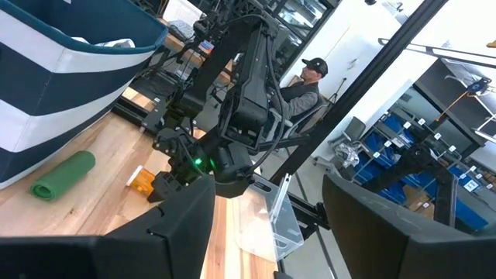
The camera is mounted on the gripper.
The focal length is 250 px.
Q1. Tell me how wide the green cylinder seen at (60,178) is.
A1. I'd say 0.040 m.

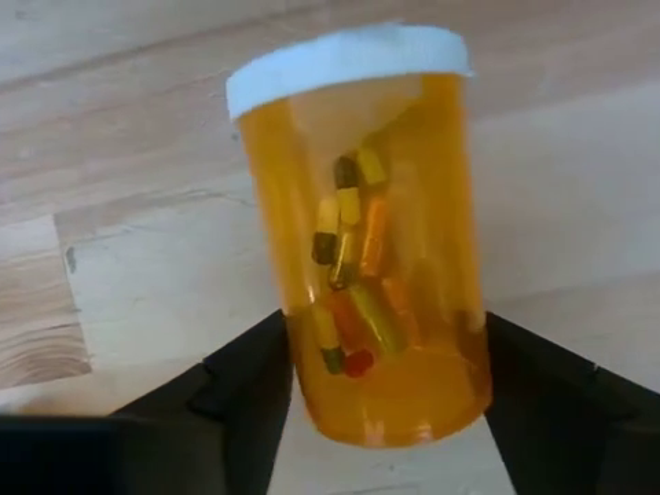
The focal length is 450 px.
Q2. Tell me how wide the orange pill bottle seen at (347,112) is.
A2. I'd say 0.045 m.

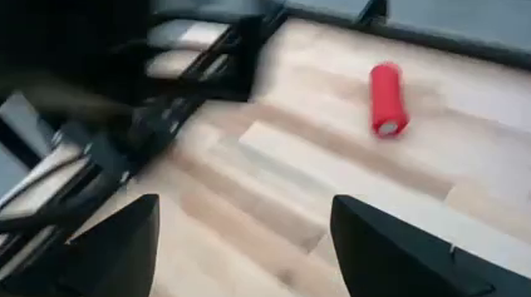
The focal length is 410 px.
Q3. Tell me how wide the red roll seen at (389,115) is.
A3. I'd say 0.036 m.

